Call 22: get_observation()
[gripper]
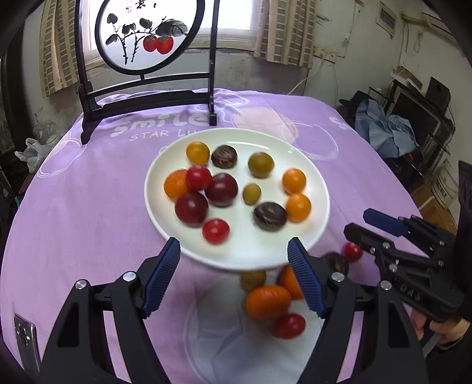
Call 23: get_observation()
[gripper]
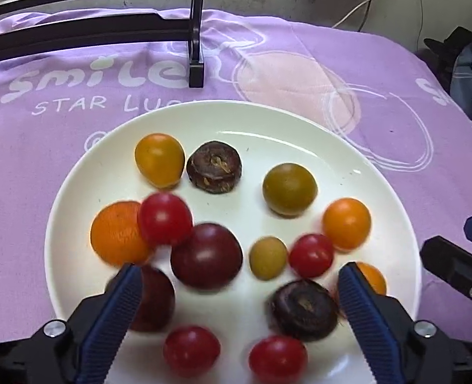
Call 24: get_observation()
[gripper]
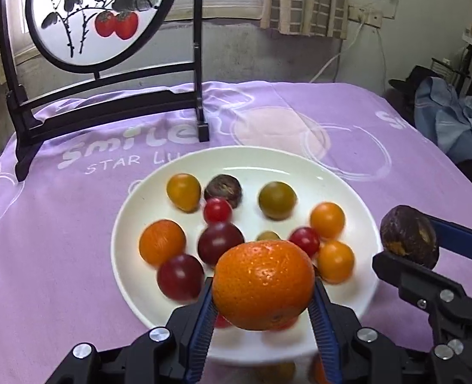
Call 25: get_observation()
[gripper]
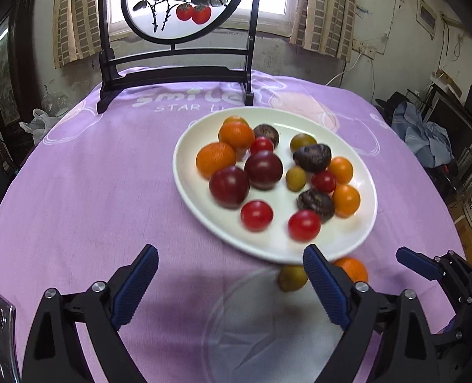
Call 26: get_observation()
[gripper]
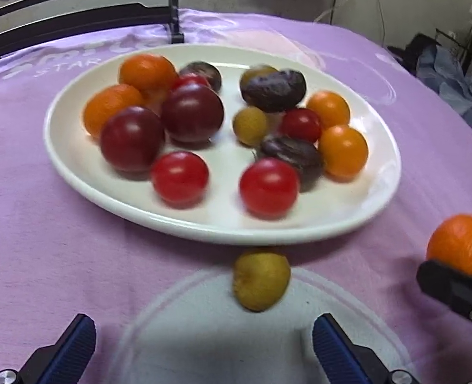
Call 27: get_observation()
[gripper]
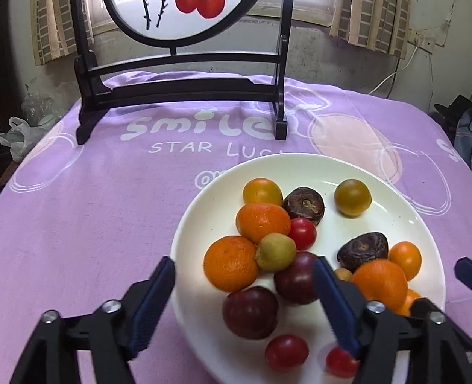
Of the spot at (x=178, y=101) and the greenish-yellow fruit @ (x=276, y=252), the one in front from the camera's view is the greenish-yellow fruit @ (x=276, y=252).
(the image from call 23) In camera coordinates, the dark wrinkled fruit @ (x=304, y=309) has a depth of 17 cm.
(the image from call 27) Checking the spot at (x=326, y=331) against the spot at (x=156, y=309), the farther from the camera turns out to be the spot at (x=326, y=331).
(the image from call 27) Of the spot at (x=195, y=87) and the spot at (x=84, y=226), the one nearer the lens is the spot at (x=84, y=226).
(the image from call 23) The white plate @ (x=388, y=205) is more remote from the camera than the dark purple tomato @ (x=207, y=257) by 6 cm.
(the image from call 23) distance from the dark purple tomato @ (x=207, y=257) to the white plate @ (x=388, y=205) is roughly 16 cm
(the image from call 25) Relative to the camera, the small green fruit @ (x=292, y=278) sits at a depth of 15 cm.
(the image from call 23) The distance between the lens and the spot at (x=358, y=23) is 96 cm.
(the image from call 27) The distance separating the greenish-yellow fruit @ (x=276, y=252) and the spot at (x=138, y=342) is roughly 10 cm.
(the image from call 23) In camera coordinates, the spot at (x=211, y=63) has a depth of 38 cm.
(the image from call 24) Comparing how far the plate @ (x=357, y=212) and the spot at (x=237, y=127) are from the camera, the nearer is the plate @ (x=357, y=212).
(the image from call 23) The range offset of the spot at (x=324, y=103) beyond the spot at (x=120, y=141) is 11 cm.
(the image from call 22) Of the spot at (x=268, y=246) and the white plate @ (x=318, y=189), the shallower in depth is the spot at (x=268, y=246).
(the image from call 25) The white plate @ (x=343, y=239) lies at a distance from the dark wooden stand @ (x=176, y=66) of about 47 cm.
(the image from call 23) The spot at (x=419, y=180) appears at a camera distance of 28 cm.
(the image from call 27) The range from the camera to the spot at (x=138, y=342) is 6 cm.
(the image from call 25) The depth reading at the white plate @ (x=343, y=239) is 17 cm.
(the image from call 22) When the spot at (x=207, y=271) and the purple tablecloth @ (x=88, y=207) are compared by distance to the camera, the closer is the spot at (x=207, y=271).
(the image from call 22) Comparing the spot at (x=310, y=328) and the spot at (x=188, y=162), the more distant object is the spot at (x=188, y=162).
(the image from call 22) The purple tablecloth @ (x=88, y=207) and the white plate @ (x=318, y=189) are 36 cm apart.
